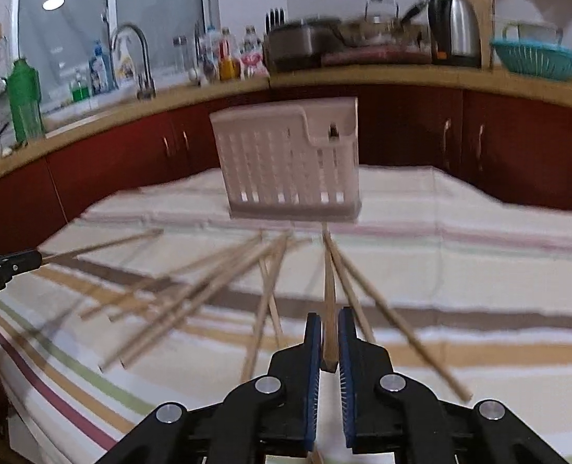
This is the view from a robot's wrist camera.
**Question:** Does the camera see the point at (311, 249) at a greater distance than the point at (241, 77)?
**Answer:** no

**Question:** Does the camera see the point at (334, 117) at a greater distance than the point at (188, 376)?
**Answer:** yes

**Question:** Does the camera see the point at (540, 176) at a greater distance than the point at (111, 10)?
**Answer:** no

**Question:** In three-dimensional space, how far apart are the point at (311, 249) and the point at (241, 77)? In inches, please. Round it.
**Answer:** 45 inches

